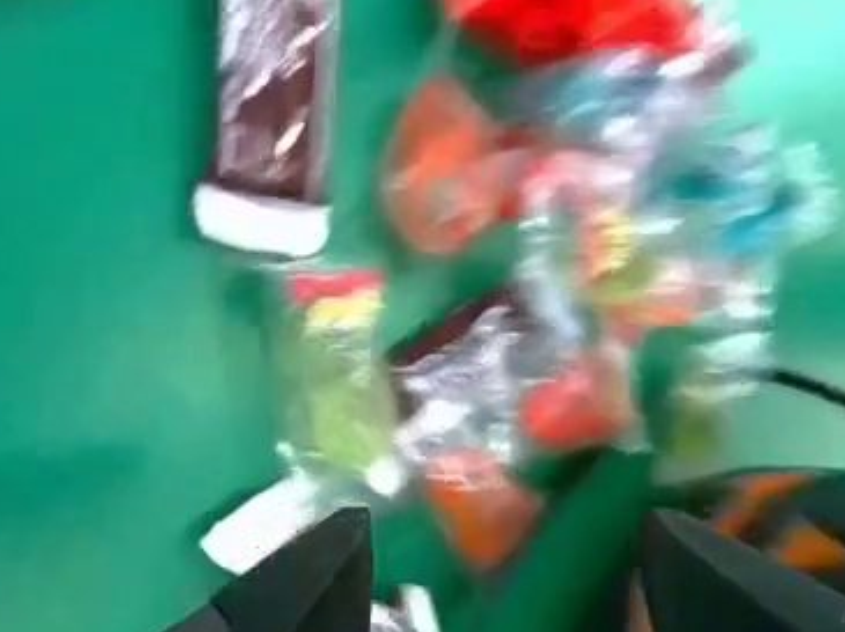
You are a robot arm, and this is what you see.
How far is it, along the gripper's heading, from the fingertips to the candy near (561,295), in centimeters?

10.6 cm.

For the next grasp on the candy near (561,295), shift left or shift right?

Right.

